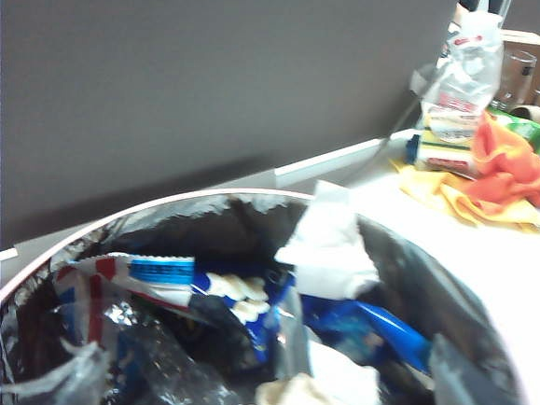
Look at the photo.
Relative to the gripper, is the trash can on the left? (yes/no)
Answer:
Yes
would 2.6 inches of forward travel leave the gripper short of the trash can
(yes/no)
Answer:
Yes
